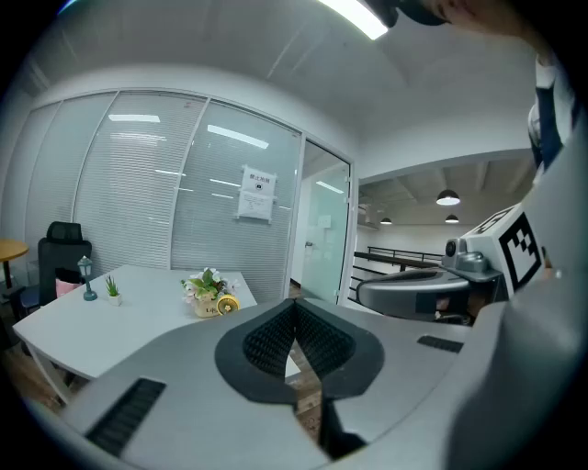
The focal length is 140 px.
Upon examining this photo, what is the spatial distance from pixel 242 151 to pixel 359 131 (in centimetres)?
224.0

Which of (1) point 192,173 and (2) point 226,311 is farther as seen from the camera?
(1) point 192,173

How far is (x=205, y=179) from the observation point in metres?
0.995

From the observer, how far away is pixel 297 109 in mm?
1402

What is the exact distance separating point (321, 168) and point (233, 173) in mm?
1620

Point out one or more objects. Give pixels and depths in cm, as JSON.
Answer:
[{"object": "fan", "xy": [228, 303], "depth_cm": 40.5}]

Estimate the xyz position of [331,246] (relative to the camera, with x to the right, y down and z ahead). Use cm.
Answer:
(60.2, 20.8, 218.8)

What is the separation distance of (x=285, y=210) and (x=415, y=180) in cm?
323.5

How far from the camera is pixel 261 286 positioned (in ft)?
4.198

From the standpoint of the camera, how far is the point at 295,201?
144.2cm

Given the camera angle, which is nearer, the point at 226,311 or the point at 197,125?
the point at 226,311

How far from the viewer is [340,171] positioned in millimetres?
2150

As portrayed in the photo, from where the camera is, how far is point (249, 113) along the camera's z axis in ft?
3.728

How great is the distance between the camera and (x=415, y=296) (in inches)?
3.19

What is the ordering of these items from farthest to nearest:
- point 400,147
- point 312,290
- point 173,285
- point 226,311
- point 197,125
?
point 312,290
point 400,147
point 197,125
point 173,285
point 226,311

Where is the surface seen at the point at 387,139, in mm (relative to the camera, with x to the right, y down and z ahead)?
(1426, -1438, 1640)

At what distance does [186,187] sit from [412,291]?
133.8 centimetres

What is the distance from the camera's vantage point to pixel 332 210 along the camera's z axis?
7.355 ft
